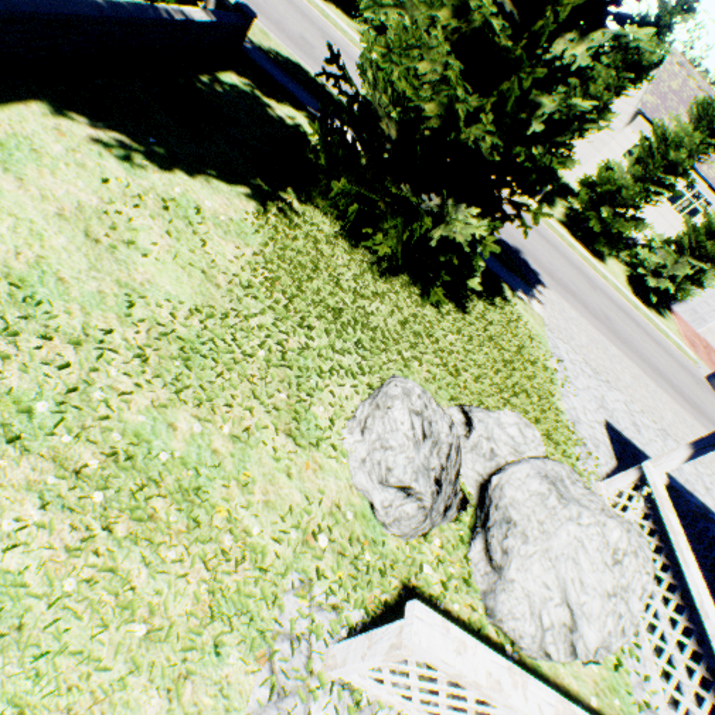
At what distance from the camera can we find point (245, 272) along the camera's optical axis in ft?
19.8

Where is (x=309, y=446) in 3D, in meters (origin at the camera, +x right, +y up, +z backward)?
(-0.53, -0.96, -4.97)

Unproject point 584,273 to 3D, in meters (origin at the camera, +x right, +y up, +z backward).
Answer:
(11.16, 4.19, -22.53)

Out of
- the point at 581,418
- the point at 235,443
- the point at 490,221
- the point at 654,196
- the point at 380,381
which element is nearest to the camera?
the point at 235,443

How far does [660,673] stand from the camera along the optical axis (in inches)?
258

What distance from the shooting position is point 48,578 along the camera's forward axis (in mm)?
2947

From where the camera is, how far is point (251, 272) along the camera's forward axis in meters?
6.12

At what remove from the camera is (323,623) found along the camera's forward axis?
3964 millimetres

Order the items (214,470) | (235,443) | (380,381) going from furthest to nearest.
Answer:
1. (380,381)
2. (235,443)
3. (214,470)

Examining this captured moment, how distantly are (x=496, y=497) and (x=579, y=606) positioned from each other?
126 cm

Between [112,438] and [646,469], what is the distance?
8.41 metres

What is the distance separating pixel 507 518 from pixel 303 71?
13328 mm

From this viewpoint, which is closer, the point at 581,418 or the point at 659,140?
the point at 581,418

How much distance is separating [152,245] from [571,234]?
94.0 ft

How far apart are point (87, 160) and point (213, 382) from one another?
3.31 m

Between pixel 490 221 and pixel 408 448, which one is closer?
pixel 408 448

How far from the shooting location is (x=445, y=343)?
835 centimetres

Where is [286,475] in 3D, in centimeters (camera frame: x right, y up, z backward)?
(-72, -117, -459)

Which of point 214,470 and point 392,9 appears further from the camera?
point 392,9

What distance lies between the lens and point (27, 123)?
16.8 ft

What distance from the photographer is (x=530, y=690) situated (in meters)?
3.52

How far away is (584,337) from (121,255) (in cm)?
1406

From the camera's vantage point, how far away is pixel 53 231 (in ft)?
14.7
